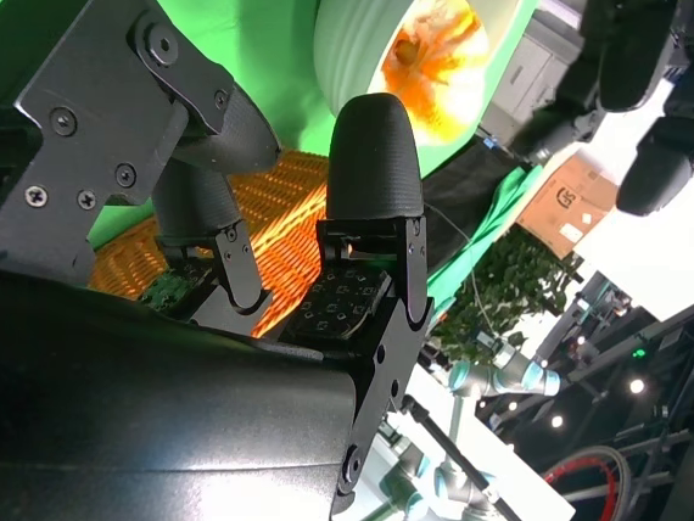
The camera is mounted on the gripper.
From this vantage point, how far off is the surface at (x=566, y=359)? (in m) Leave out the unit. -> 4.812
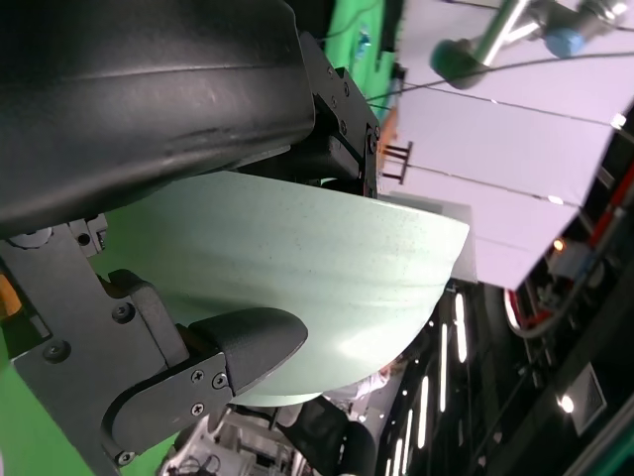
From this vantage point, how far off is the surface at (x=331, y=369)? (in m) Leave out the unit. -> 0.133
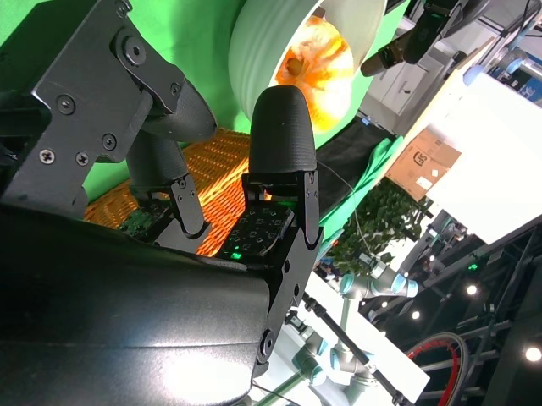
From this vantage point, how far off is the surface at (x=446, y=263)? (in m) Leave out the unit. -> 4.757
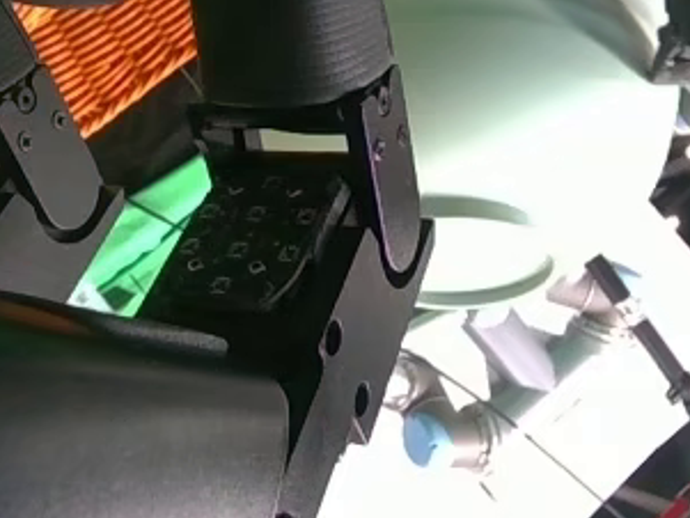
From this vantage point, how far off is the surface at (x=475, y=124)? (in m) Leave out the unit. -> 0.340
